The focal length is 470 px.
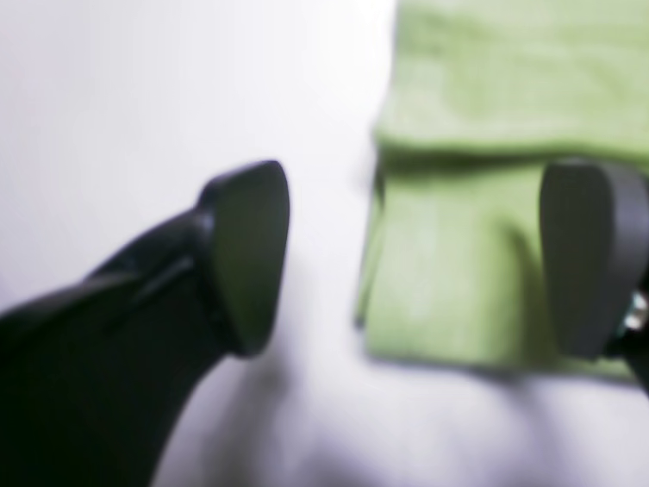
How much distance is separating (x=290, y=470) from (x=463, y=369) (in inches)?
3.29

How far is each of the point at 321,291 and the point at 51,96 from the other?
13.4cm

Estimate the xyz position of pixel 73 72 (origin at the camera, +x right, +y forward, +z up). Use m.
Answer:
(-0.097, 0.208, 0.068)

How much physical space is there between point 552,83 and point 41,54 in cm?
19.9

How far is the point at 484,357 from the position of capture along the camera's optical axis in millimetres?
166

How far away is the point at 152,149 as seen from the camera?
20.3 centimetres

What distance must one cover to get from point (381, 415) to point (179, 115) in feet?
0.462

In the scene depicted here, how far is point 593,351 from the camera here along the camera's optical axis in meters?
0.078

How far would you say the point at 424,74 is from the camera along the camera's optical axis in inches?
6.58

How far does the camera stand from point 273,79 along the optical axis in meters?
0.187

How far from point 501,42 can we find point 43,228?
0.198 m

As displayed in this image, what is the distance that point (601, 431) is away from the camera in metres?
0.154

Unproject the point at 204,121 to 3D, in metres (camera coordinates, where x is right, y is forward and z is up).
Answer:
(-0.045, 0.196, 0.048)

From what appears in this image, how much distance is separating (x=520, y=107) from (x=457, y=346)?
90 mm

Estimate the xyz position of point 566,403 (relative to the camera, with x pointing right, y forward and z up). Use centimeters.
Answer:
(8.7, 15.8, -5.9)

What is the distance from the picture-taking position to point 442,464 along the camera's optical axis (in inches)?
6.88

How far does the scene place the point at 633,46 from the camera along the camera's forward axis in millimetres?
143

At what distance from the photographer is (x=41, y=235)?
22.2 centimetres
